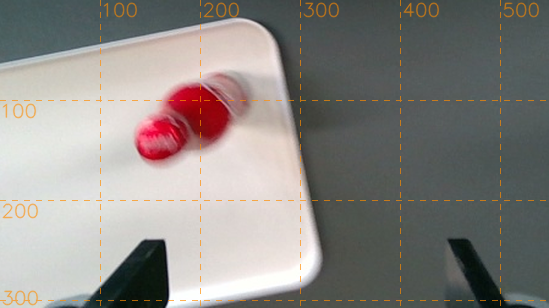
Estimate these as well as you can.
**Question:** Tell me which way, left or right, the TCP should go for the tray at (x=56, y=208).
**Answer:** left

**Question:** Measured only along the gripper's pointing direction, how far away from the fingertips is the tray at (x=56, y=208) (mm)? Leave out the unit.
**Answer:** 282

